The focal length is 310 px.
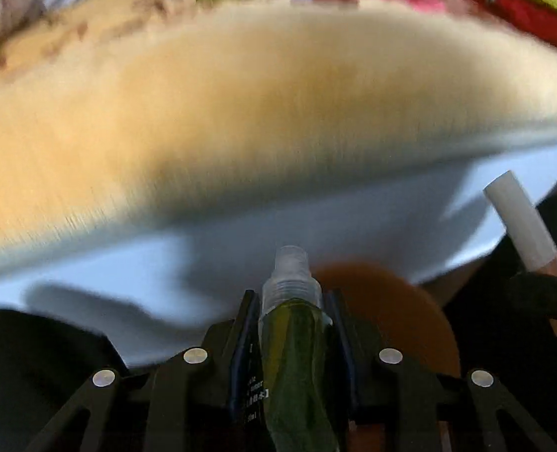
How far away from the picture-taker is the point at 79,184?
12.1 centimetres

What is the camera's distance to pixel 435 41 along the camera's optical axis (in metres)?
0.160

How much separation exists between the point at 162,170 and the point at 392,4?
0.403m

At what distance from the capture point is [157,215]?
0.488 feet

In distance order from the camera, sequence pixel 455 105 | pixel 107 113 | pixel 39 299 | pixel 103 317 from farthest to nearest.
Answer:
pixel 103 317 > pixel 39 299 > pixel 455 105 > pixel 107 113

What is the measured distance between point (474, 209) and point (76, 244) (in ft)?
1.422

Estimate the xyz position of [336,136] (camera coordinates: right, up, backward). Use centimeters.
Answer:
(2.9, 4.5, -14.8)

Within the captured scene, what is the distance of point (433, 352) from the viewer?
1.024ft

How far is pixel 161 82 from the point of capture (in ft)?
0.429

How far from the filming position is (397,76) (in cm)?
14.3

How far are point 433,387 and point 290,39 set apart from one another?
0.166 metres

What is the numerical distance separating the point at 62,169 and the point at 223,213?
95 millimetres

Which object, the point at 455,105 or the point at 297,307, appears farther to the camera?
the point at 455,105

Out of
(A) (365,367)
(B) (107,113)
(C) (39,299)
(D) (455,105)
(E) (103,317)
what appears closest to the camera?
(A) (365,367)

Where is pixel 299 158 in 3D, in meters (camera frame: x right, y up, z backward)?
(0.010, 0.034, -0.150)

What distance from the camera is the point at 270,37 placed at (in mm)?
144

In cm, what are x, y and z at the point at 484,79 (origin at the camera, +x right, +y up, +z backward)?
(13.8, 10.0, -15.4)

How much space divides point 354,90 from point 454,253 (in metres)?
0.457

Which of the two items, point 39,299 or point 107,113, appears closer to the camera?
point 107,113

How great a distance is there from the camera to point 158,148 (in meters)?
0.128

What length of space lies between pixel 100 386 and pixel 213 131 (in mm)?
111

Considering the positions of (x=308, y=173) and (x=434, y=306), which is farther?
(x=434, y=306)

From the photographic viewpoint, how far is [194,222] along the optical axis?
0.177 metres
